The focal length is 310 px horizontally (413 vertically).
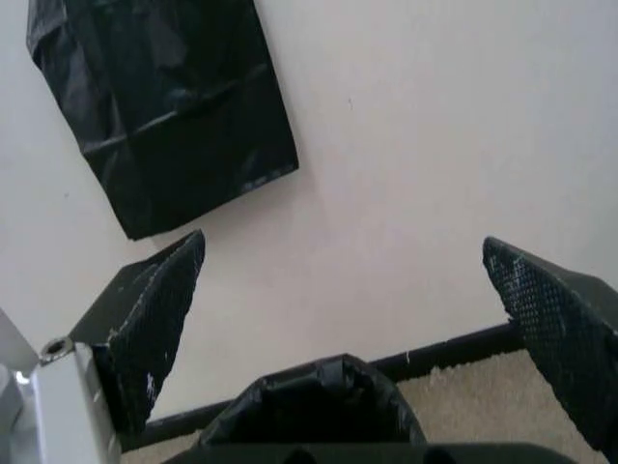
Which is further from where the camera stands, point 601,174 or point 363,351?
point 363,351

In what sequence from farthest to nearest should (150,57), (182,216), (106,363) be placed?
(182,216)
(150,57)
(106,363)

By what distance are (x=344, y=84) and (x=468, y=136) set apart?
0.198 m

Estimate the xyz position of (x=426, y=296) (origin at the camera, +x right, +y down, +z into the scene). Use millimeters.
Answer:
(229, 91, 585)

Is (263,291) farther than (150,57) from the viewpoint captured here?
Yes

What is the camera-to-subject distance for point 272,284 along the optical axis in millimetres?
595

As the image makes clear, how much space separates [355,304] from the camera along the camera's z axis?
1.975 ft

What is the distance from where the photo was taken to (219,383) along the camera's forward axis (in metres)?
0.711

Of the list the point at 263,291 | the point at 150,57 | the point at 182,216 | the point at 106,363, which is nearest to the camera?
the point at 106,363

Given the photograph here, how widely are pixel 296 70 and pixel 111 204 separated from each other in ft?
1.089

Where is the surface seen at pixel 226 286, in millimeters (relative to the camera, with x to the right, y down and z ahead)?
(-150, 79, 603)

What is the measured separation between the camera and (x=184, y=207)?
1.578 feet

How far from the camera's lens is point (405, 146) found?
479mm

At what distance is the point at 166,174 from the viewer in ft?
1.515

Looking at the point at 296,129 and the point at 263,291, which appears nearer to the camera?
the point at 296,129

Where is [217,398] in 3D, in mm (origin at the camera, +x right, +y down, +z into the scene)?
(-204, 294, 732)

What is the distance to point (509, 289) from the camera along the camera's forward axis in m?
0.102

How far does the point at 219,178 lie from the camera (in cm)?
46.7

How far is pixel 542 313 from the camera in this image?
8.7cm

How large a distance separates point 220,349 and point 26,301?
1.335ft

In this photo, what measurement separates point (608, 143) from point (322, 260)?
17.97 inches

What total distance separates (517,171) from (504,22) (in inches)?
6.71

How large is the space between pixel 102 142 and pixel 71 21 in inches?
4.60
